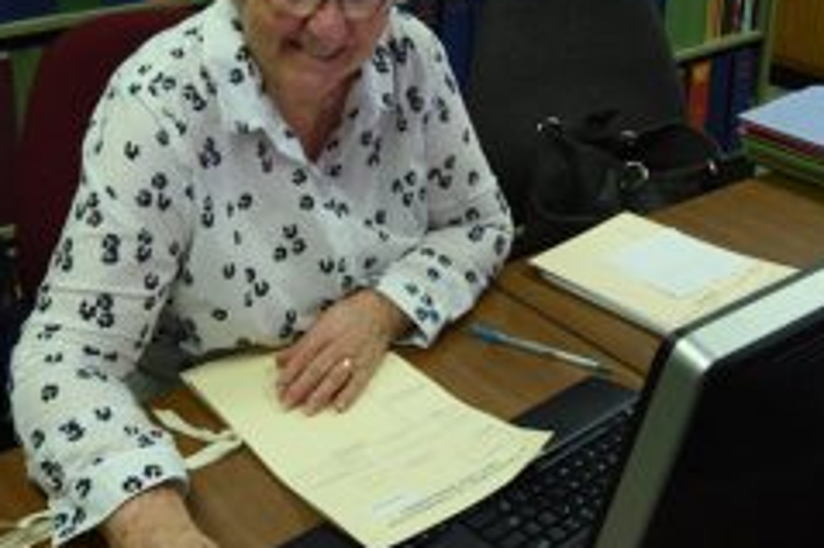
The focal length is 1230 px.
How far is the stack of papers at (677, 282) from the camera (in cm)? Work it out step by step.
Edge pixels: (529, 261), (793, 272)
Physical size parallel to the image plane ≈ 32.6 cm
Size in the image = √((793 − 529)² + (272 − 261)²) = 264 px
Depth = focal length × physical size / size in the image = 1230 × 32.6 / 264 = 151.9 cm
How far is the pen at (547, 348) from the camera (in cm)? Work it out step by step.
Edge pixels: (466, 327), (609, 371)
Physical size parallel to the image plane ≈ 16.9 cm
Size in the image = √((609 − 466)² + (371 − 327)²) = 150 px
Depth = focal length × physical size / size in the image = 1230 × 16.9 / 150 = 138.6 cm
